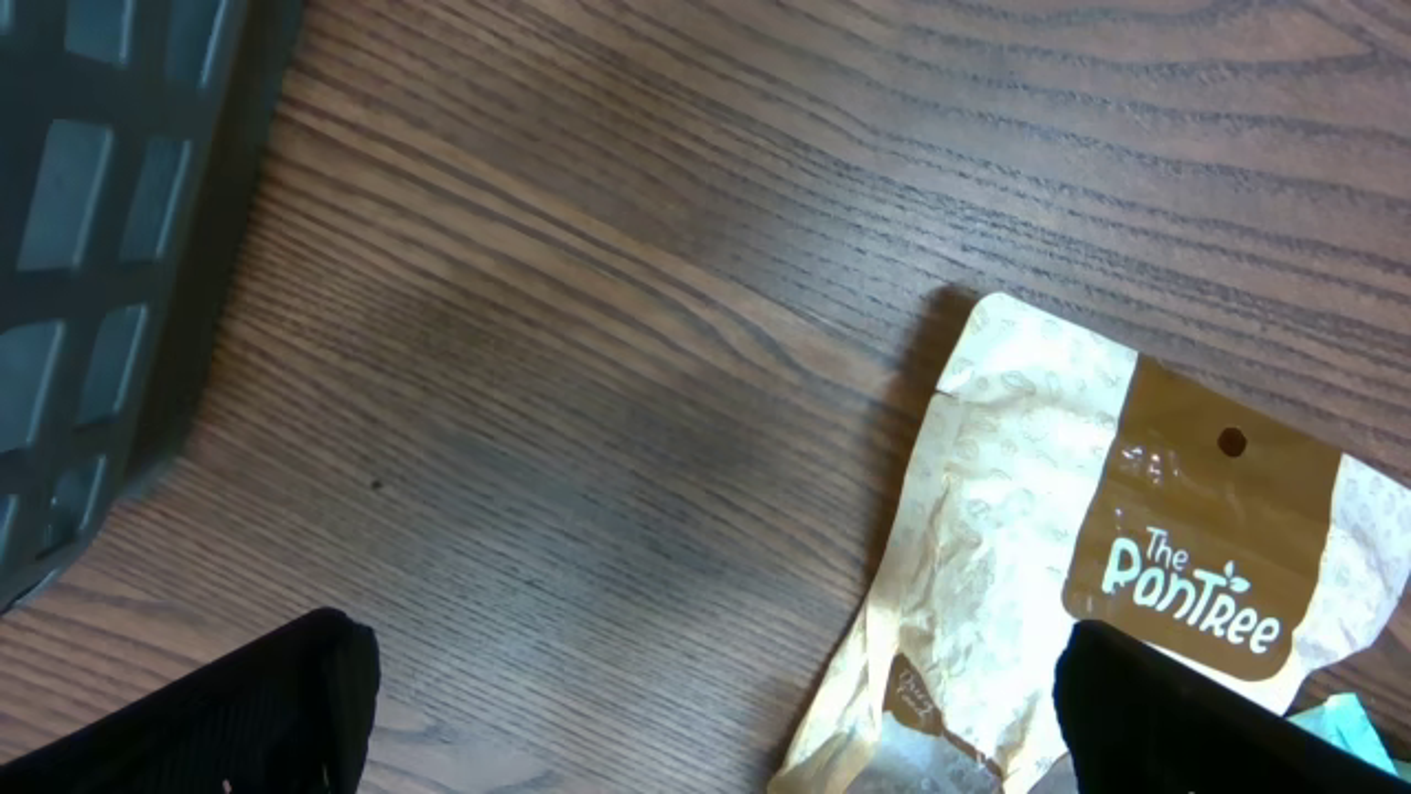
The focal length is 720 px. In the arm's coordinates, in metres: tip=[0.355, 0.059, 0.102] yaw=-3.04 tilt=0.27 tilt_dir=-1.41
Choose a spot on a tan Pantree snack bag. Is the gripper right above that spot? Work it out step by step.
Tan Pantree snack bag: at (1114, 499)
Where the gripper would land: (711, 444)
Offset right in the image ≈ 0.097 m
Offset up in the image ≈ -0.004 m
Image right, in the arm's axes = (cos(yaw), sin(yaw)) = (cos(-3.04), sin(-3.04)) = (-0.995, -0.101)
Image up, in the arm's axes = (-sin(yaw), cos(yaw)) = (0.101, -0.995)
Move = offset right × image right + offset up × image up = 0.097 × (-0.995, -0.101) + (-0.004) × (0.101, -0.995) = (-0.097, -0.006) m
Target = tip + move = (0.355, 0.059) + (-0.097, -0.006) = (0.258, 0.053) m
Length of the move = √((-0.097)² + (-0.006)²) = 0.097 m
Lined up (within 0.02 m)? 0.097 ≥ 0.02, so no
